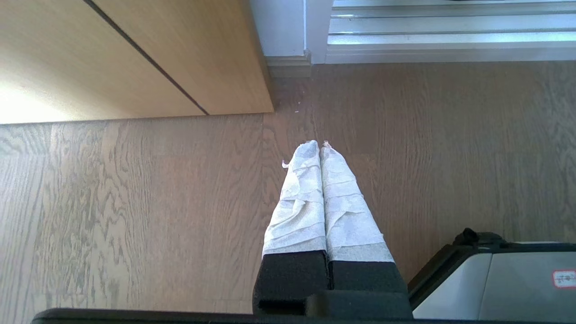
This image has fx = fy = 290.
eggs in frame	No.
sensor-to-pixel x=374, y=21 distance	64 centimetres.
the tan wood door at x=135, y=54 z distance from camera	41 centimetres.
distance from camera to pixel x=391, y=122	68 centimetres.
